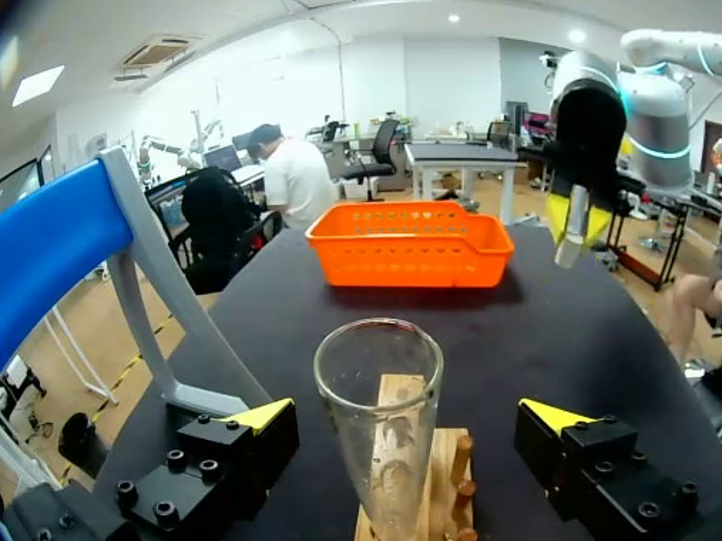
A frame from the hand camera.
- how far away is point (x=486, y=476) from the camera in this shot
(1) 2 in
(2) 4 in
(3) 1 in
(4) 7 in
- (4) 7 in
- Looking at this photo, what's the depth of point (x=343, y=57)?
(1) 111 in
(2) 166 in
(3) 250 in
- (2) 166 in
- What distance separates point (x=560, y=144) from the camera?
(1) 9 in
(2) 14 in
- (1) 9 in
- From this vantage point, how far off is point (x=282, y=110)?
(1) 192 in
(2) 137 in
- (1) 192 in
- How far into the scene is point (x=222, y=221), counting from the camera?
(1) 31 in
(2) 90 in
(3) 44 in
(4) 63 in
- (3) 44 in
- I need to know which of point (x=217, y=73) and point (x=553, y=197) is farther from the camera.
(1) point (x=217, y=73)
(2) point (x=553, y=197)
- (1) point (x=217, y=73)
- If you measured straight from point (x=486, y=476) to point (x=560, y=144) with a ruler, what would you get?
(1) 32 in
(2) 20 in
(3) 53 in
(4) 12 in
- (4) 12 in
